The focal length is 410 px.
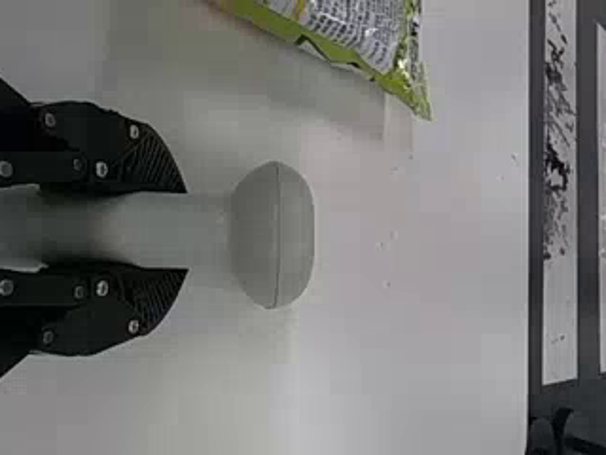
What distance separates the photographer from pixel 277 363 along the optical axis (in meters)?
0.252

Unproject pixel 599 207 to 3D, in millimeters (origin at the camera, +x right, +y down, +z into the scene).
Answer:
(1858, -125, 2510)

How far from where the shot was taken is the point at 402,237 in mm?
321

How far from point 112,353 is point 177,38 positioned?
0.549ft

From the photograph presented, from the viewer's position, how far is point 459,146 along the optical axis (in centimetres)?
37.2

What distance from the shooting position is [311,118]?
275 millimetres

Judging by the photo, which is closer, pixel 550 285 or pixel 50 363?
pixel 50 363

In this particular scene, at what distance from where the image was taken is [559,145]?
221.4 cm

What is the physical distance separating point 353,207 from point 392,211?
4.1 centimetres

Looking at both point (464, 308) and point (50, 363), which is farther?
point (464, 308)

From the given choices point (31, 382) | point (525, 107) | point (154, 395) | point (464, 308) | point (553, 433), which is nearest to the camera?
point (31, 382)

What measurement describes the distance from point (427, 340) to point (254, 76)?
0.241m

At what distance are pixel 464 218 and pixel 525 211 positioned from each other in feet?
0.373

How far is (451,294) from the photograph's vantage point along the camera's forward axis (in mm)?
355

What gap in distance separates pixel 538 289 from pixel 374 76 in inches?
83.06

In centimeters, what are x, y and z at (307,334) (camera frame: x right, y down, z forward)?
(0.3, 6.9, 26.7)

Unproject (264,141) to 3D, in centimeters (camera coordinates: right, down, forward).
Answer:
(-2.4, -5.3, 25.4)

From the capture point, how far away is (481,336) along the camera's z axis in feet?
1.246

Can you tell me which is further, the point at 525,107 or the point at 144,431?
the point at 525,107

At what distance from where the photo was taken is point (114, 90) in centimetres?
20.6

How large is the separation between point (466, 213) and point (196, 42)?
27.0 cm

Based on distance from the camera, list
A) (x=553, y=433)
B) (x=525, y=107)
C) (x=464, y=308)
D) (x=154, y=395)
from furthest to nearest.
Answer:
(x=553, y=433) > (x=525, y=107) > (x=464, y=308) > (x=154, y=395)

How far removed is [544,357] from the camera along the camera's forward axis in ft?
6.558
